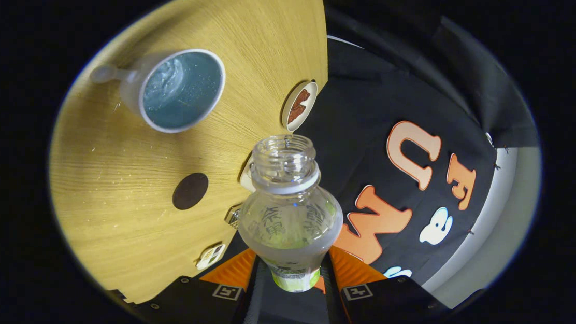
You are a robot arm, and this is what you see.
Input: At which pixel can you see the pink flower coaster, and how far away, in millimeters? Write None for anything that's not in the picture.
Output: None
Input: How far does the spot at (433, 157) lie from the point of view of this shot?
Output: 612 mm
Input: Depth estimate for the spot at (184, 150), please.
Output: 261 mm
